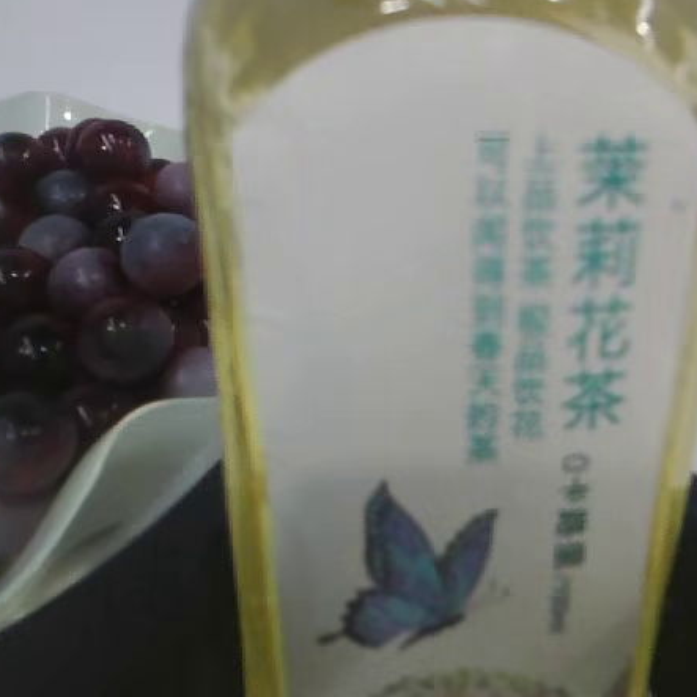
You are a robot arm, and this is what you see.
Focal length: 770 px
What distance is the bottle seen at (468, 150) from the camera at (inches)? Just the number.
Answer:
3
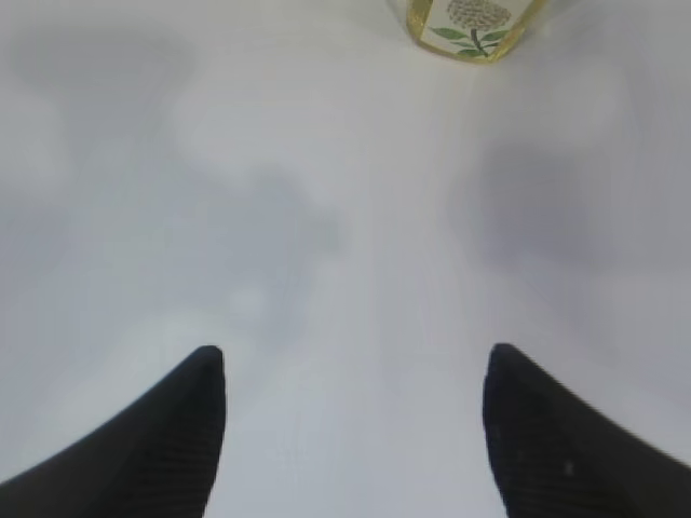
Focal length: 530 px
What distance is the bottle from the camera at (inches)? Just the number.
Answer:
10
